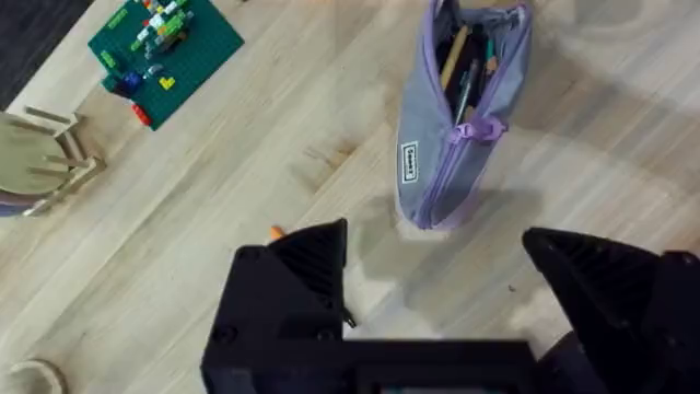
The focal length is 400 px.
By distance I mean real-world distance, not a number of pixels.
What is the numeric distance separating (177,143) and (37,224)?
23.3 cm

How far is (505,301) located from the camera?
1.351ft

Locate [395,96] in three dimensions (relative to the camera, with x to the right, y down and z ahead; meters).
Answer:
(0.054, -0.117, 0.446)

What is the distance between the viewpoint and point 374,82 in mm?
452

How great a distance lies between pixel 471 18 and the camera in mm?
391

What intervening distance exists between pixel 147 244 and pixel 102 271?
0.07m

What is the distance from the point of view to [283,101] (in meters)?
0.47

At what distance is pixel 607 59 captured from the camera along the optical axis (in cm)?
40.4

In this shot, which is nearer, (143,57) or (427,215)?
(427,215)

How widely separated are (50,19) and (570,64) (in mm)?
1926

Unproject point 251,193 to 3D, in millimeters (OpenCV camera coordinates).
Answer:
(-115, -9, 476)

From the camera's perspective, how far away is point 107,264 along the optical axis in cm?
51.1

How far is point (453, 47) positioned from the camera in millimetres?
412

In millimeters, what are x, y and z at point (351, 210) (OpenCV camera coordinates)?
(5, 11, 450)

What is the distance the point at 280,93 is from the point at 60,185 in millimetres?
300

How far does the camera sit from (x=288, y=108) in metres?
0.47

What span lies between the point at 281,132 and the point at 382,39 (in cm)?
15.7

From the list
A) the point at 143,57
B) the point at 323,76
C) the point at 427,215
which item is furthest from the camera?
the point at 143,57

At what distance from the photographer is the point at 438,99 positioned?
350mm

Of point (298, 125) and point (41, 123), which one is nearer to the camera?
point (298, 125)

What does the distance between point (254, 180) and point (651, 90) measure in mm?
429

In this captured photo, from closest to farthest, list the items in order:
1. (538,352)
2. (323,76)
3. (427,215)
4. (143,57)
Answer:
(427,215), (538,352), (323,76), (143,57)

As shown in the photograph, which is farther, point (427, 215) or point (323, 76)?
point (323, 76)
